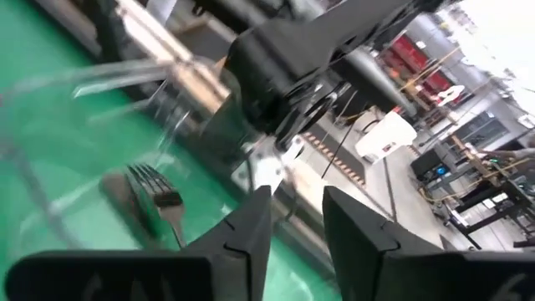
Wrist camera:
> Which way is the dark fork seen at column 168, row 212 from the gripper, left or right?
left
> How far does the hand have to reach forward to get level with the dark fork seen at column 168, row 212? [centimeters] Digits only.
8.9
